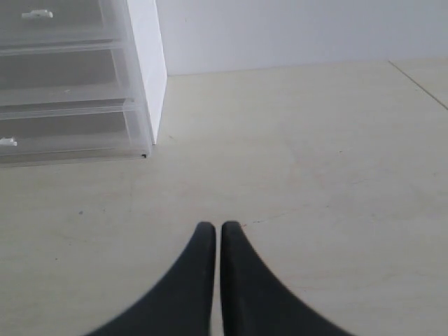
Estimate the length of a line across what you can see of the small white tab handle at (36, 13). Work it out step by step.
Physical size ≈ 3.2 cm
Endpoints: (21, 15), (52, 13)
Size in pixels = √((52 − 21)² + (15 − 13)²) = 31 px
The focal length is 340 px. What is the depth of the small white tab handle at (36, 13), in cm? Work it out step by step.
Distance from the camera = focal length × physical size ÷ size in pixels = 340 × 3.2 ÷ 31 = 35.1 cm
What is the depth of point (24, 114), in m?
0.420
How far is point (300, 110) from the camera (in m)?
0.522
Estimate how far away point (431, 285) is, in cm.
28.1
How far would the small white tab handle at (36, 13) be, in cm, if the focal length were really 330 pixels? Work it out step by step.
Distance from the camera = focal length × physical size ÷ size in pixels = 330 × 3.2 ÷ 31 = 34.1 cm
